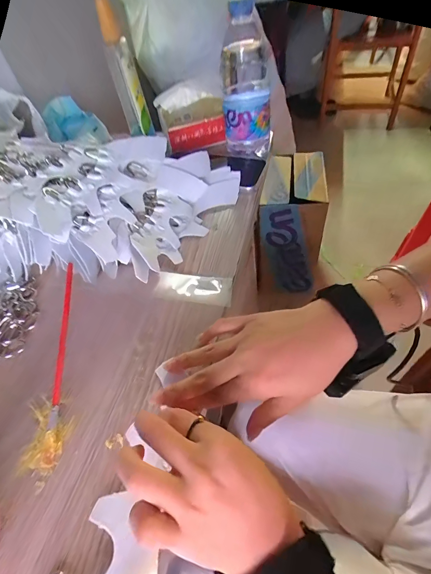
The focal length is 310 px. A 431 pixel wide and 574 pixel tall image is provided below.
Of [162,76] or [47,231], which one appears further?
[162,76]

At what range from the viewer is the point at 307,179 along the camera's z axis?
819 millimetres

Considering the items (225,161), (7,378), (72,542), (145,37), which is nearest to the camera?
(72,542)

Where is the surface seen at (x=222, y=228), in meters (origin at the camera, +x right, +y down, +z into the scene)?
(0.010, -0.077, 0.410)

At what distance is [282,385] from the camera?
0.767ft

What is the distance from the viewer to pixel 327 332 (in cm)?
23.7

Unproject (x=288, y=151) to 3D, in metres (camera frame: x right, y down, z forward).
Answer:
(0.256, -0.477, 1.084)

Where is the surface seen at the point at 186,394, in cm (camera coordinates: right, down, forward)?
(-2.4, 8.9, 25.5)

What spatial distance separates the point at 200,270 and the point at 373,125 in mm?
1315

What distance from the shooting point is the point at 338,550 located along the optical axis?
0.35m

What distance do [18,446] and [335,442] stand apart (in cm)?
34.5

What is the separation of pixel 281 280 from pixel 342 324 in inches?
32.83

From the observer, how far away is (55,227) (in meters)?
0.33

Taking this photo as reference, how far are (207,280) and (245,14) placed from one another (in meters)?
0.34

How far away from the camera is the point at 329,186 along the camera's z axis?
1.66 metres

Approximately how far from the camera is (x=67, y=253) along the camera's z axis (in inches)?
13.93

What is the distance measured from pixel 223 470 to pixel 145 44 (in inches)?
46.24

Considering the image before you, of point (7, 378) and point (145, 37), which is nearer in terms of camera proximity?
point (7, 378)

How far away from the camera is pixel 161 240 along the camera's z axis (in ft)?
1.29

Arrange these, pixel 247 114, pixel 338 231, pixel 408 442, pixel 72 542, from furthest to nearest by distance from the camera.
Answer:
pixel 338 231
pixel 247 114
pixel 408 442
pixel 72 542

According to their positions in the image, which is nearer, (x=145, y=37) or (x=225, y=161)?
(x=225, y=161)

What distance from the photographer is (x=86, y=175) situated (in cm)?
39.1

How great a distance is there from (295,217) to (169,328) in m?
0.67
